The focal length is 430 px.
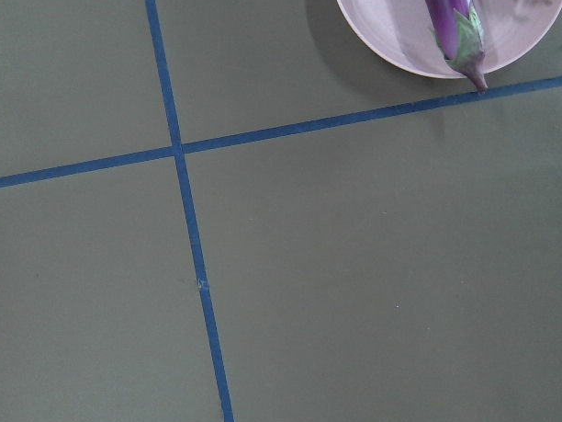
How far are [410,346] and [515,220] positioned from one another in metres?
0.165

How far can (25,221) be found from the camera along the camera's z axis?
0.425m

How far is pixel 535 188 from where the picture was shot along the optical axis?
16.73 inches

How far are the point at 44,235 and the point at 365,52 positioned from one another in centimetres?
36.7

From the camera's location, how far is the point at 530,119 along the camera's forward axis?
423 mm

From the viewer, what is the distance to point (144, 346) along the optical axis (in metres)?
0.428

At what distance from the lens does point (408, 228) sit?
16.76 inches

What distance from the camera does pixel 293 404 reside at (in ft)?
1.410

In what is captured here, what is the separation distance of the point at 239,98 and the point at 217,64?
0.040 metres

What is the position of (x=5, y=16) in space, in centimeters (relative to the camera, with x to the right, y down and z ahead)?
(-27.2, -19.2, 42.1)

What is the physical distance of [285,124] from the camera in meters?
0.423

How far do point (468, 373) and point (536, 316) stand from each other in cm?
9.0

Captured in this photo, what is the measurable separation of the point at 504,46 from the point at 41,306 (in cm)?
52.0

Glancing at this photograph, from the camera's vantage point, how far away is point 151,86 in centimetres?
42.2

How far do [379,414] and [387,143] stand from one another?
0.273 metres

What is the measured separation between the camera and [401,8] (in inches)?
16.28

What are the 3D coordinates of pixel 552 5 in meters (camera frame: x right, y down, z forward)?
(0.252, -0.190, 0.393)

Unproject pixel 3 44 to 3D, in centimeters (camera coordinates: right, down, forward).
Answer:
(-27.4, -16.4, 42.1)
